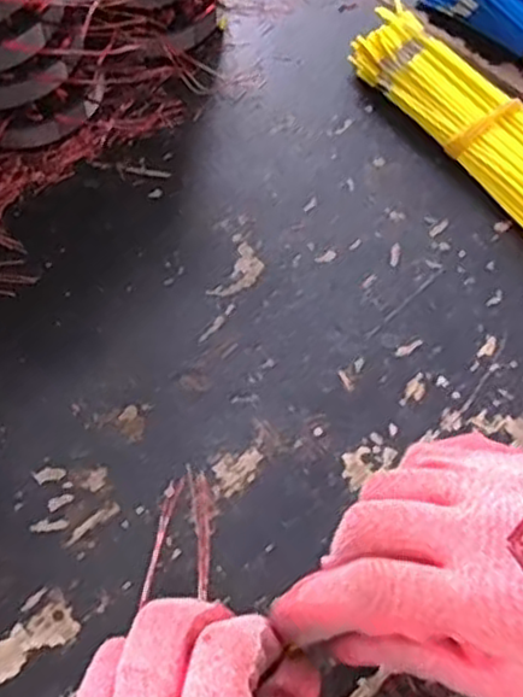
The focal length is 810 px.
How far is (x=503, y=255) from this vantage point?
0.42 m

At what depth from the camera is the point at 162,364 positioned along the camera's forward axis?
38.2 centimetres

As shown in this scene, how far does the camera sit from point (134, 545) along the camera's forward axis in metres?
0.35

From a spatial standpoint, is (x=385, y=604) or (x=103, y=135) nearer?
(x=385, y=604)

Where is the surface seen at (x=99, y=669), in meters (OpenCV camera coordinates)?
(-0.051, 0.099, 0.266)

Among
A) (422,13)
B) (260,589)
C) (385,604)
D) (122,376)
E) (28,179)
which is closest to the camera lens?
(385,604)

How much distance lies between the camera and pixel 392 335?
396 mm

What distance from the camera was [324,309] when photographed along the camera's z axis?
400 mm

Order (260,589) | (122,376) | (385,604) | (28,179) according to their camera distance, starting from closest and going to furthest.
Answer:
(385,604), (260,589), (122,376), (28,179)

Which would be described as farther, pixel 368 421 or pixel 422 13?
pixel 422 13

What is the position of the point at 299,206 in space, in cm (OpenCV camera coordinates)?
(2.0, -7.4, 42.5)

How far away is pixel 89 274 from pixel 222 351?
7.8cm

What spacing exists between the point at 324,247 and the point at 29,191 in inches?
6.24

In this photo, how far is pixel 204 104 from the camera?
0.45 metres

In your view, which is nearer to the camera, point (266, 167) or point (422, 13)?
point (266, 167)

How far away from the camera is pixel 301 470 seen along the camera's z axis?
36.5 centimetres

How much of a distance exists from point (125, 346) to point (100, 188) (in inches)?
3.73

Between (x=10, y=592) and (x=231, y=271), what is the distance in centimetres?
17.7

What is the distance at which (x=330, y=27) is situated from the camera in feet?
1.58

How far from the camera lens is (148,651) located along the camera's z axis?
0.26 metres

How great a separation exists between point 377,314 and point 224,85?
0.544 feet

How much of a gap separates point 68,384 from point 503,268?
0.723 feet

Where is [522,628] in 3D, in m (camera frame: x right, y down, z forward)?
(0.073, 0.078, 0.253)
